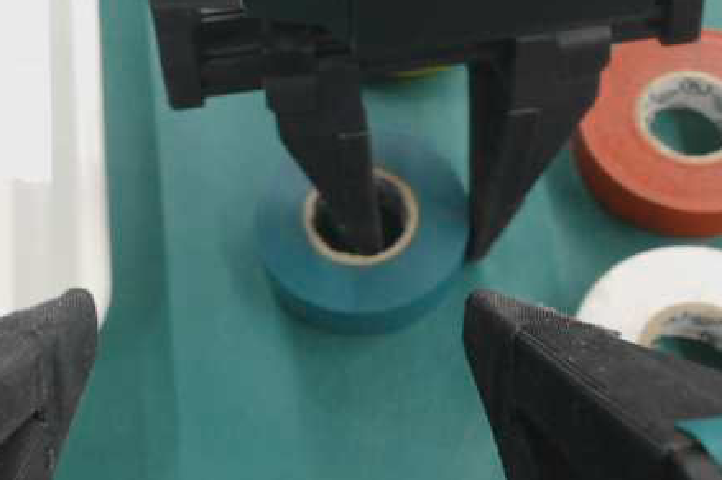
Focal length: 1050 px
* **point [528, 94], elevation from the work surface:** 4 in
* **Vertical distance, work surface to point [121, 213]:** 0 in
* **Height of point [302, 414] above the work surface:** 0 in
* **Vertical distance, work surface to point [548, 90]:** 4 in
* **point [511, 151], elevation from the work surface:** 3 in
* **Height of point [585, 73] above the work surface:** 4 in
